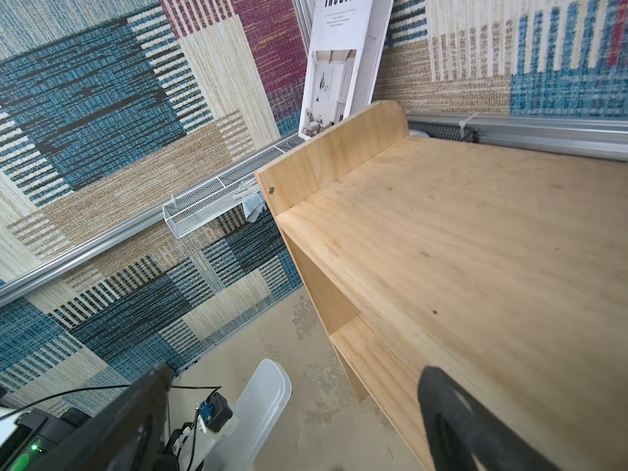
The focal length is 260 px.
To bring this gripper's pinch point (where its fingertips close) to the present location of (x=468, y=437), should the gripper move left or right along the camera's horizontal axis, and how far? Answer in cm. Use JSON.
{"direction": "right", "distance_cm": 4.7}

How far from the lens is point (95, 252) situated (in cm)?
54.6

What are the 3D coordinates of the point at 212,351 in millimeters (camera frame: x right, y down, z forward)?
(-296, 312, 749)

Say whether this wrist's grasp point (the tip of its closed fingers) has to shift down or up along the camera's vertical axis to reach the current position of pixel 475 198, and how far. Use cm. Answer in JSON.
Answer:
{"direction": "up", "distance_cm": 7.7}

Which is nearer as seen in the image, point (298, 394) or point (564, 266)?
point (564, 266)

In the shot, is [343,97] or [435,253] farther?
[343,97]

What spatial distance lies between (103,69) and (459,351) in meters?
0.68

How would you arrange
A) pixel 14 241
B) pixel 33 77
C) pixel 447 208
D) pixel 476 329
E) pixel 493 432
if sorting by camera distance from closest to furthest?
1. pixel 493 432
2. pixel 476 329
3. pixel 447 208
4. pixel 33 77
5. pixel 14 241

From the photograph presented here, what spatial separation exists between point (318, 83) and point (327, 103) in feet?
0.16

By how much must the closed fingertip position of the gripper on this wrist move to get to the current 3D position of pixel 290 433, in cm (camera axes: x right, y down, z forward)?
(-4.3, 32.1, 44.0)

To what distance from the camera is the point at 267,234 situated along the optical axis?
0.78 meters

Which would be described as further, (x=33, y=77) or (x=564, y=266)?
(x=33, y=77)

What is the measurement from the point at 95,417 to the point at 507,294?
18.3 cm

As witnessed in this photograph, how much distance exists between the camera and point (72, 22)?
429 mm

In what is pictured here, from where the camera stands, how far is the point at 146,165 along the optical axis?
0.56 metres

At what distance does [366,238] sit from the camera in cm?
22.2

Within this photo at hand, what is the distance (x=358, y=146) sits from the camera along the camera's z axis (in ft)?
1.04

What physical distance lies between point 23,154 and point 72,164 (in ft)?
0.24

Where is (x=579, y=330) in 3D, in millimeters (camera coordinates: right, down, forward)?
(120, 40, 130)

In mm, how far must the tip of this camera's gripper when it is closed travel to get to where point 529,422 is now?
94

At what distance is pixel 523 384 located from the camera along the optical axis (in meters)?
0.12

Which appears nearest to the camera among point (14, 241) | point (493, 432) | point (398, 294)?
point (493, 432)

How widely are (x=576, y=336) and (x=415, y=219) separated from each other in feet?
0.37

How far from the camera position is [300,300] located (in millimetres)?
795

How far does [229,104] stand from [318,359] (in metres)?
0.60

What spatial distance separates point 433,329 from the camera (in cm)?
14.9

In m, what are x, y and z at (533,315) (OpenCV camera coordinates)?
(0.108, 0.037, 0.140)
